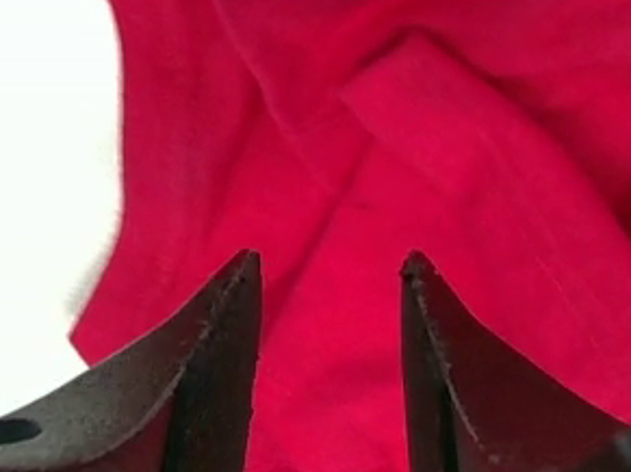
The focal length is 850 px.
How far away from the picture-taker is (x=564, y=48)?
193mm

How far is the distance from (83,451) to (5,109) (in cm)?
19.6

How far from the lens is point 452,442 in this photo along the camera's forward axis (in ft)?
0.26

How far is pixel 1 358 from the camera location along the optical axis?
11.86 inches

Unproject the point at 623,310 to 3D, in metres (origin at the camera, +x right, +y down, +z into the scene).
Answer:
(0.079, 0.019, 0.214)

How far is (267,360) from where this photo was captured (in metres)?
0.27

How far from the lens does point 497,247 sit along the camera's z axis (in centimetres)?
22.7

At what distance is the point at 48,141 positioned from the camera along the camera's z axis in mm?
248

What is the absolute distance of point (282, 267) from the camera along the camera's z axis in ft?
0.82

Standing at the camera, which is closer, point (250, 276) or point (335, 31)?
point (250, 276)

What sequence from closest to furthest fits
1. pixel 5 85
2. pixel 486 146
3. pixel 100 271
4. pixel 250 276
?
pixel 250 276 → pixel 486 146 → pixel 5 85 → pixel 100 271

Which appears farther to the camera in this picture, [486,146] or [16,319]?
[16,319]

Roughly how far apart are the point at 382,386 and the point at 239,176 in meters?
0.08

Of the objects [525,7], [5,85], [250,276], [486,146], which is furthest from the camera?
[5,85]

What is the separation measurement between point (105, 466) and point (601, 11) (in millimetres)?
163

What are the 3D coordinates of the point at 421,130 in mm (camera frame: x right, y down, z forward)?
(27, -27, 211)

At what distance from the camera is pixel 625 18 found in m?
0.19

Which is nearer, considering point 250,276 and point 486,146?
point 250,276

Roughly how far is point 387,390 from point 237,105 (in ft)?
0.33

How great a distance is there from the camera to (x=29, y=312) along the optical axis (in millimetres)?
287

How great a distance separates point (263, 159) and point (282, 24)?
4.8 cm

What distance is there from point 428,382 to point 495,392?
12 mm

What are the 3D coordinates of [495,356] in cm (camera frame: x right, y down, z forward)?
(2.1, 1.4, 10.0)
